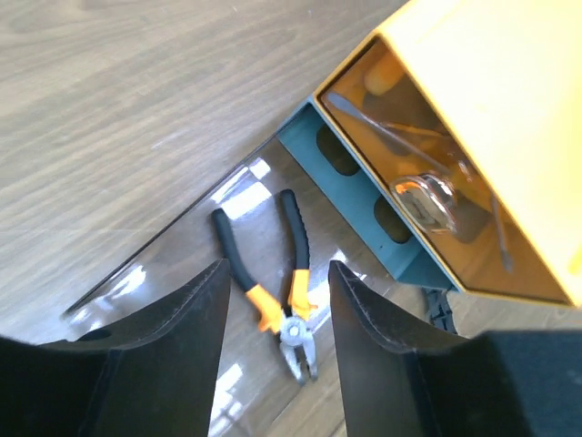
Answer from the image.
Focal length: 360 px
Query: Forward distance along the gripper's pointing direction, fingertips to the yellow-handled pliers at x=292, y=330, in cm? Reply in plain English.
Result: Depth-wise, along the approach, the yellow-handled pliers at x=292, y=330 lies in front of the fingers by 2.6 cm.
